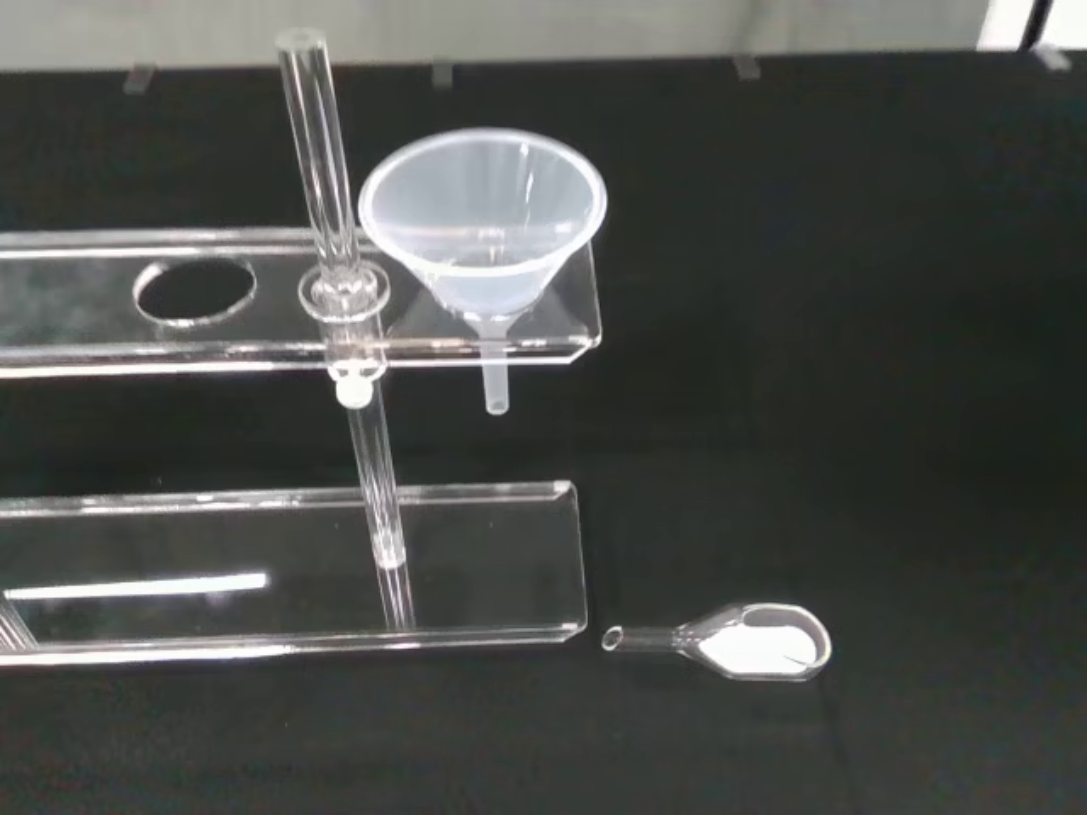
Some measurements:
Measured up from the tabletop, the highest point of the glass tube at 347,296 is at 27.8 cm.
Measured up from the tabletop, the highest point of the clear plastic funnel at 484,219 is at 22.4 cm.
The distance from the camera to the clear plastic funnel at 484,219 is 42.1 cm.
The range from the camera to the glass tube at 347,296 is 40.1 cm.
